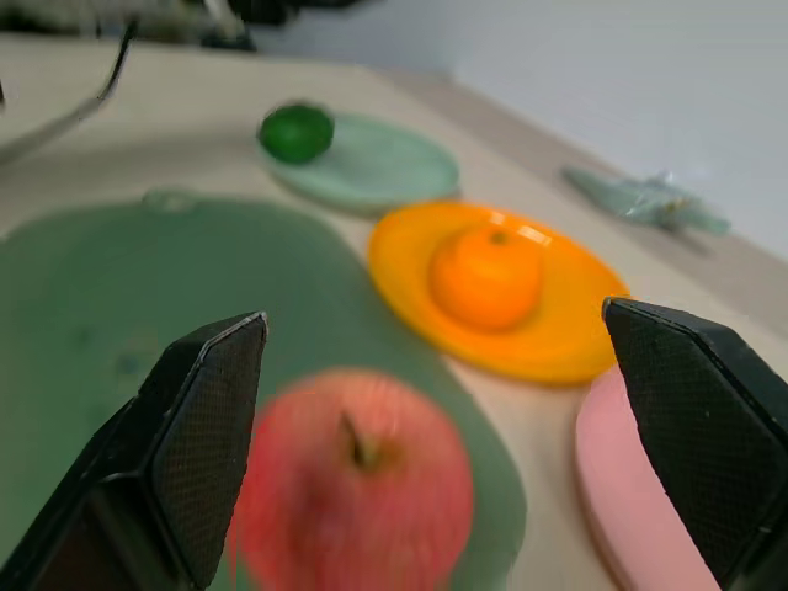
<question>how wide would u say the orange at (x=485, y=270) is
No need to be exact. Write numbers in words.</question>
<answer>Seven centimetres.</answer>
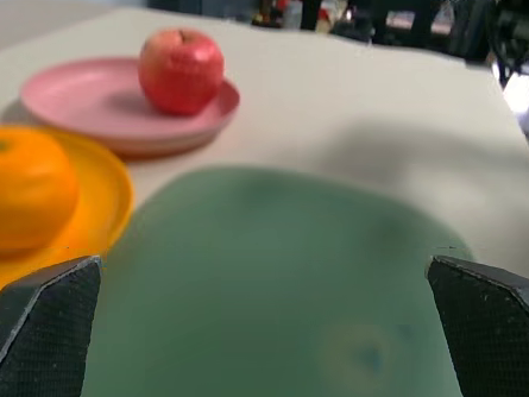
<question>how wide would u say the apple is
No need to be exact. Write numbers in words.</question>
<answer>Seven centimetres.</answer>
